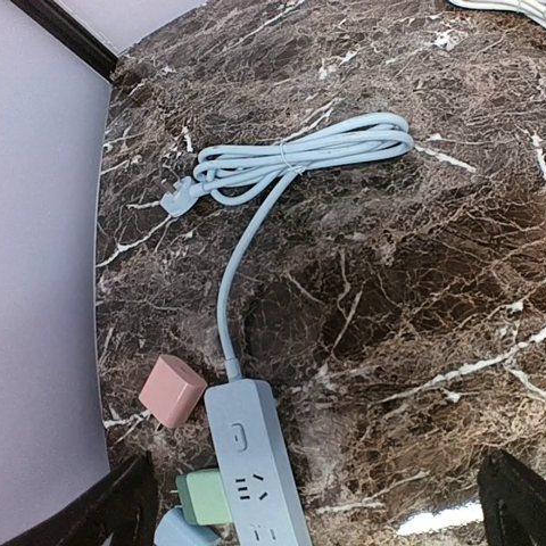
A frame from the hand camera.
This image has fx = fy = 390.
The distance separating the pink plug at [175, 387] from the fingertips is 21 cm.
The lateral move that lines the hand up with the light blue plug at [175, 531] is 11 cm left.
To line up on the light blue plug at [175, 531], the camera view shows the gripper should go down.
The approach-axis offset between the TCP and the light blue plug at [175, 531] is 8 cm.
